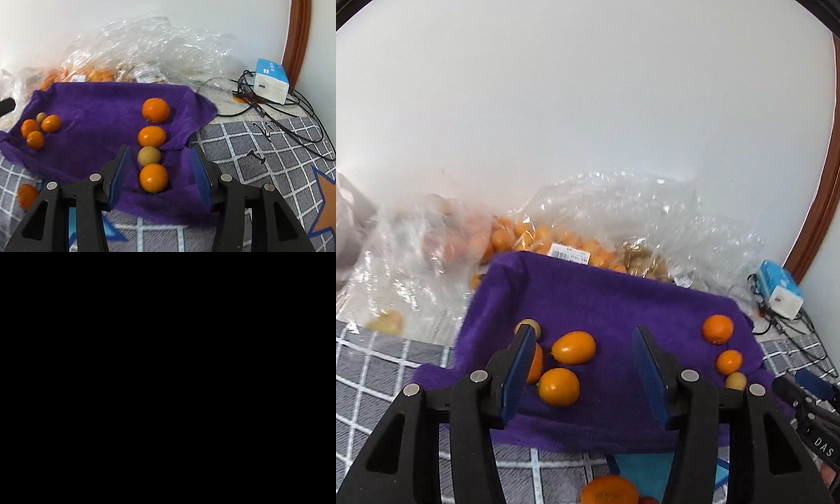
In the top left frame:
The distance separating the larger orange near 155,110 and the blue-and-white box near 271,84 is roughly 0.266 meters.
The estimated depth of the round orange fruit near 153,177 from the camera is 0.148 meters.
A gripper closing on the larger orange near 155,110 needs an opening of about 0.043 meters.
